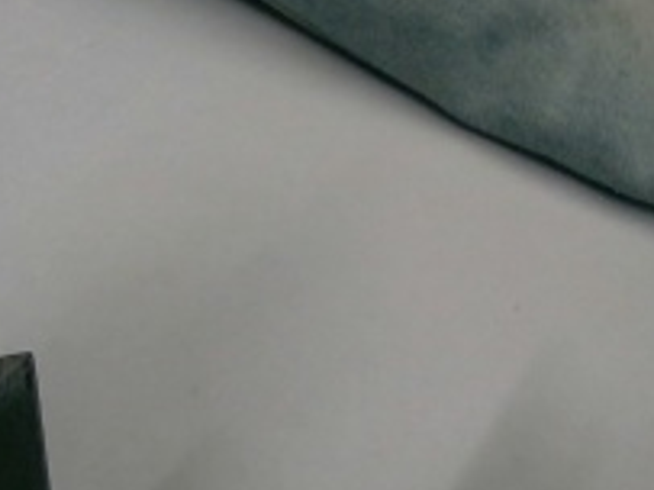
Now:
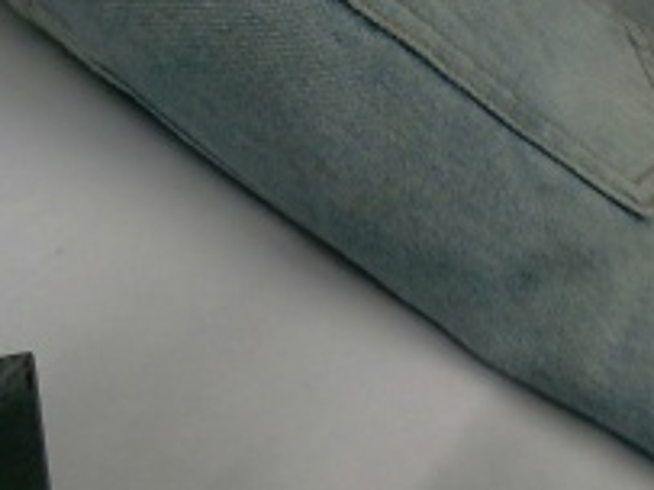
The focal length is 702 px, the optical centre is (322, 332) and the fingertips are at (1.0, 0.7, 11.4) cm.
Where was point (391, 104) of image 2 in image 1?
out of view
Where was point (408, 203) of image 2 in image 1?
out of view
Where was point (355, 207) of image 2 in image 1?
out of view
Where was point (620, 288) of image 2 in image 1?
[571, 49]
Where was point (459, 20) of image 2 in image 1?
out of view
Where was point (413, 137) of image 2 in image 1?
out of view
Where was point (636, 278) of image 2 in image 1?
[585, 42]
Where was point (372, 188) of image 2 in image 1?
out of view
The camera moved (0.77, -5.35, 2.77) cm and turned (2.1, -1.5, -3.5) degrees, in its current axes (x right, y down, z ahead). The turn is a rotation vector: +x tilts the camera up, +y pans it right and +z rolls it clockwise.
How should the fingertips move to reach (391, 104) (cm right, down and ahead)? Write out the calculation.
Same point in image 1: out of view, so can't triangulate
Depth by eye: about 14.7 cm
Right of the camera = (x - centre x) * depth / focal length = (391 - 322) * 14.7 / 702 = 1.4 cm
Down from the camera = (y - centre y) * depth / focal length = (104 - 332) * 14.7 / 702 = -4.8 cm
Offset = (right, down, depth) - fingertips = (1.4, -4.8, 14.7) - (1.0, 0.7, 11.4) = (0.4, -5.5, 3.3) cm
Between the fingers? no
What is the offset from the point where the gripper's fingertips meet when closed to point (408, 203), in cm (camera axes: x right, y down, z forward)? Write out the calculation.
Same point in image 1: out of view, so can't triangulate
Depth by eye: about 15.0 cm
Right of the camera = (x - centre x) * depth / focal length = (408 - 322) * 15.0 / 702 = 1.8 cm
Down from the camera = (y - centre y) * depth / focal length = (203 - 332) * 15.0 / 702 = -2.8 cm
Offset = (right, down, depth) - fingertips = (1.8, -2.8, 15.0) - (1.0, 0.7, 11.4) = (0.8, -3.5, 3.6) cm
Between the fingers? no
